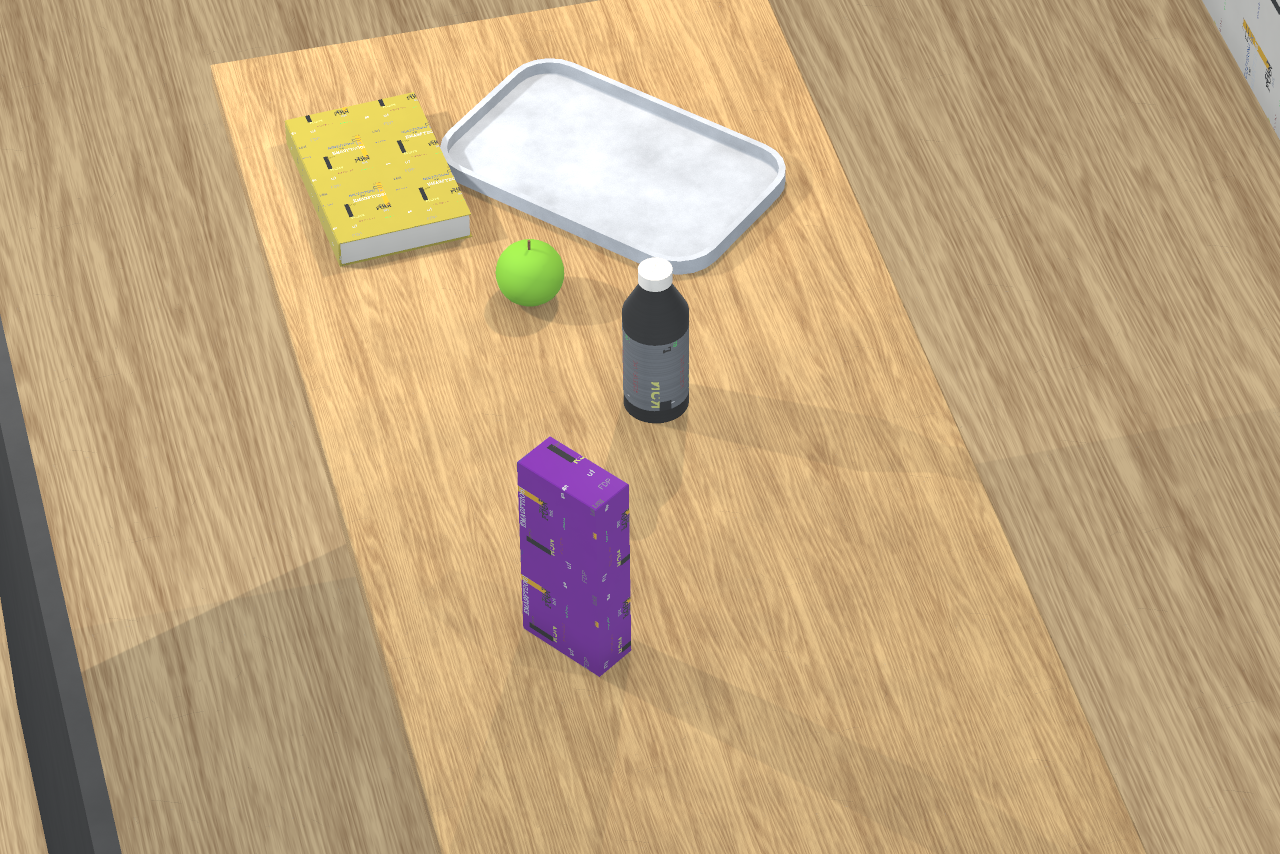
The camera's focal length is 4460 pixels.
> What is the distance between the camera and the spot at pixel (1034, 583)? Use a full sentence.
Along the camera's viewing axis, the spot at pixel (1034, 583) is 16.2 feet out.
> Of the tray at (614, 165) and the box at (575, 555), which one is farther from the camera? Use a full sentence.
Seen from the camera, of the box at (575, 555) and the tray at (614, 165) the further one is the tray.
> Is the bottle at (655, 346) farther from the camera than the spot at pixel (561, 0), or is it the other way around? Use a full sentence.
Of the bottle at (655, 346) and the spot at pixel (561, 0), the more remote from the camera is the spot at pixel (561, 0).
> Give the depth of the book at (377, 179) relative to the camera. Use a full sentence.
Seen from the camera, the book at (377, 179) lies at a depth of 13.5 feet.
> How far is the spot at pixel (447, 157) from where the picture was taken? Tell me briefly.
The spot at pixel (447, 157) sits 13.7 feet from the camera.
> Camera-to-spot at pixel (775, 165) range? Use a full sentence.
The estimated depth of the spot at pixel (775, 165) from the camera is 13.7 feet.
